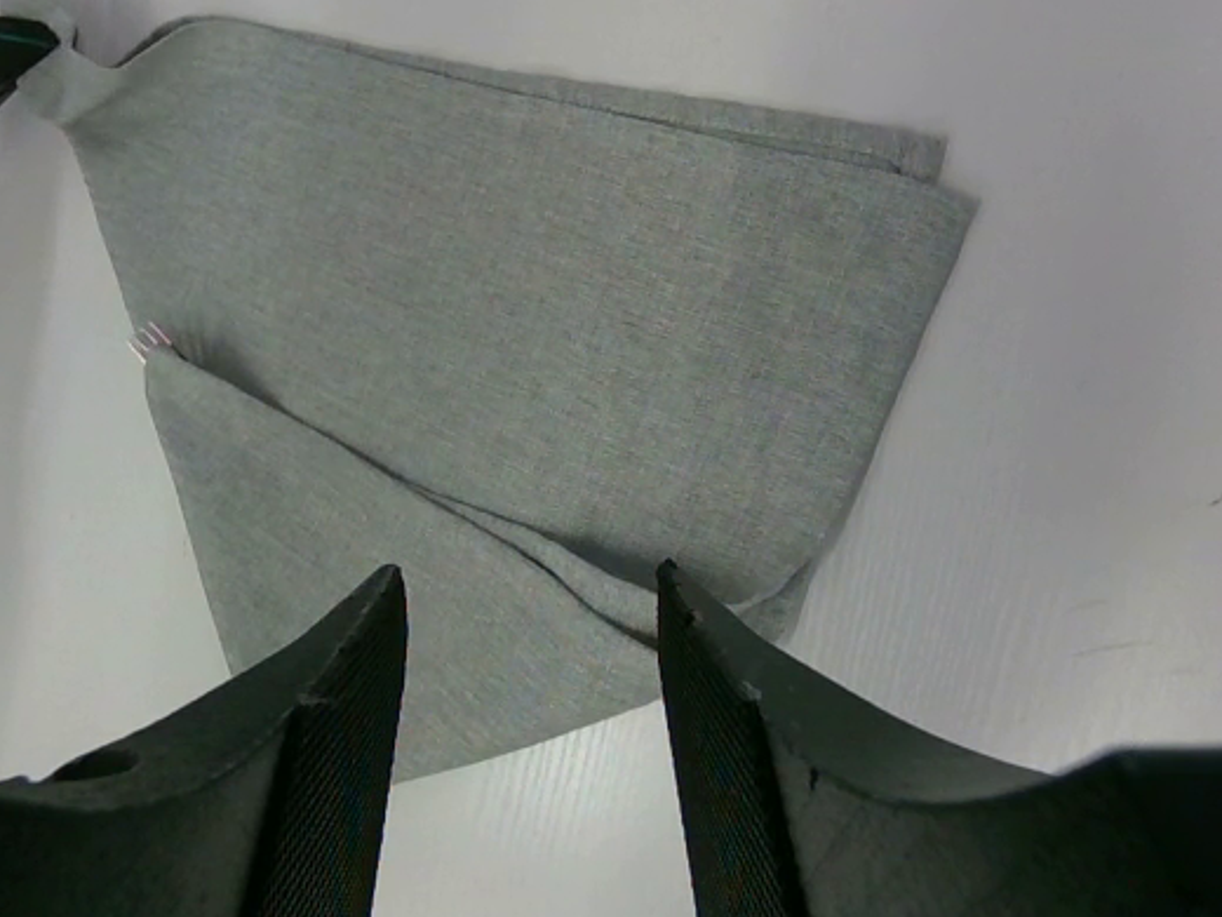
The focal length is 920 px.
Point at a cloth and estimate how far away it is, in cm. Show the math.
Location: (527, 339)
Edge pixels: (397, 760), (509, 73)
Span in pixels = √((509 - 397)² + (760 - 73)²) = 696 px
True span ≈ 28.3 cm
Depth = focal length · true span / span in pixels = 920 · 28.3 / 696 = 37.4 cm
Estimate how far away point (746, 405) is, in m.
0.321
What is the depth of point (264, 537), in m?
0.414
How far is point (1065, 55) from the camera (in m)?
0.277
